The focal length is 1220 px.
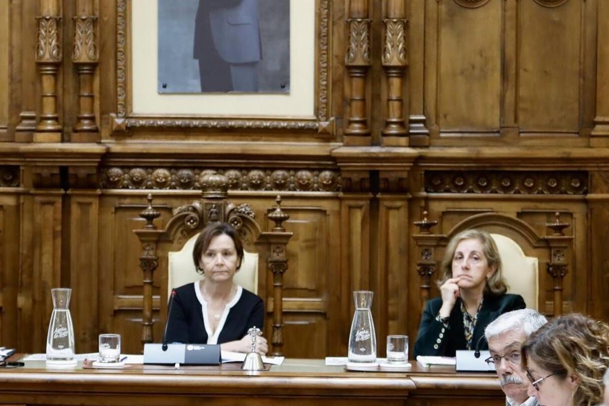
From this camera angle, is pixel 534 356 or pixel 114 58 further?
pixel 114 58

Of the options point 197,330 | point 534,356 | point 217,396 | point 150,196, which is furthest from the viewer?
point 150,196

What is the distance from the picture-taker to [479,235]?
16.3 ft

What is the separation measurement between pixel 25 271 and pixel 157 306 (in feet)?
2.33

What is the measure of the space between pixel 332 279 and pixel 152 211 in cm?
102

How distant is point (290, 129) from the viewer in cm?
619

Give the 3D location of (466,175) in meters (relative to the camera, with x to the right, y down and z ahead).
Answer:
(0.82, -0.14, 6.27)

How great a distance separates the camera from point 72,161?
19.8 ft

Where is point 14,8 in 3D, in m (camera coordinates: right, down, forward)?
(-1.50, -1.01, 6.23)

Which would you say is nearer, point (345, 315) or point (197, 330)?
point (197, 330)

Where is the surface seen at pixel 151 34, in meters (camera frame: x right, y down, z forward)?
(-0.78, -0.86, 6.21)

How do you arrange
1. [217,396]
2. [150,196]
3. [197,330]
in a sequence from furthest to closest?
[150,196] > [197,330] > [217,396]

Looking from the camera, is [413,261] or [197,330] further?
[413,261]

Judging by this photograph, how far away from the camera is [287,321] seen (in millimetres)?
6145

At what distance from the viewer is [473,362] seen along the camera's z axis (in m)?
4.33

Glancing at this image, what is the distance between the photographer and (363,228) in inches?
242

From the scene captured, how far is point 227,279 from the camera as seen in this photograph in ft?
16.4

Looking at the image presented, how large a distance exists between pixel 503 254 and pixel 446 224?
55 centimetres

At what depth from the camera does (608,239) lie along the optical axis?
621 cm

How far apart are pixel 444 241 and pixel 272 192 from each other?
2.92ft

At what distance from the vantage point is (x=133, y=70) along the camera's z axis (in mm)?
6209

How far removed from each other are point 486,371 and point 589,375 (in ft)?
4.89

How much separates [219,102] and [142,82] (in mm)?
405
